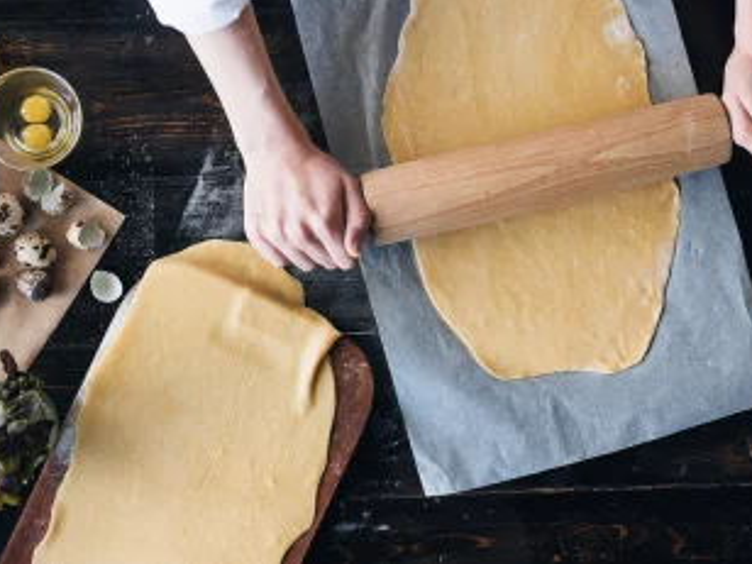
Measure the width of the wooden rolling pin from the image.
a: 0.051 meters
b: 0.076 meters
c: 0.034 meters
a
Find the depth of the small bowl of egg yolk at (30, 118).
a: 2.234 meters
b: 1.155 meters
b
